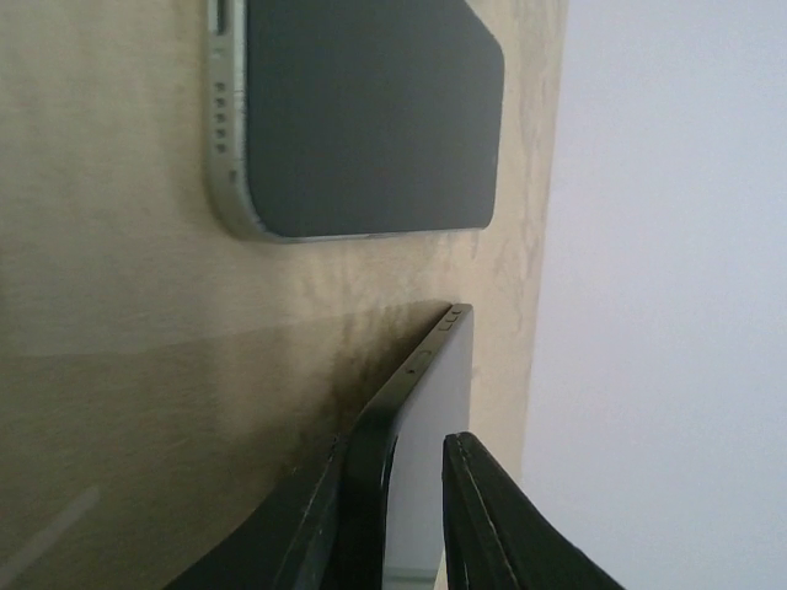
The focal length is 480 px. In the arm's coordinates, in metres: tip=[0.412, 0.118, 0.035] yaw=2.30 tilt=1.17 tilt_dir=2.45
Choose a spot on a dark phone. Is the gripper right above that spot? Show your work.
Dark phone: pixel (433, 361)
Where the gripper would land: (397, 459)
Error right in the picture ≈ 0.035 m
Error up in the picture ≈ 0.005 m
Picture right, in the arm's axes = (cos(yaw), sin(yaw)) = (cos(2.30), sin(2.30)) = (-0.666, 0.746)
Picture up, in the arm's axes = (-sin(yaw), cos(yaw)) = (-0.746, -0.666)
Move = error right × picture right + error up × picture up = 0.035 × (-0.666, 0.746) + 0.005 × (-0.746, -0.666) = (-0.027, 0.023) m
New position = tip + move = (0.412, 0.118) + (-0.027, 0.023) = (0.385, 0.141) m
Distance to move = √((-0.027)² + 0.023²) = 0.035 m
Lined up (within 0.02 m)? 0.035 ≥ 0.02, so no
